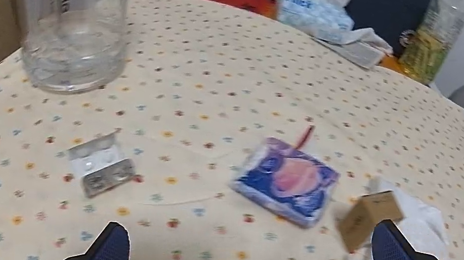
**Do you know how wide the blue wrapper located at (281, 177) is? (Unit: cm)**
approx. 7.3 cm

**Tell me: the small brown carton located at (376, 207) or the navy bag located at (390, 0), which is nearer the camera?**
the small brown carton

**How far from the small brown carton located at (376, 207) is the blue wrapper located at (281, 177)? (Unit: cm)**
approx. 7.6 cm

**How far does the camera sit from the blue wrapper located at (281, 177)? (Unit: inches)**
approx. 9.3 in

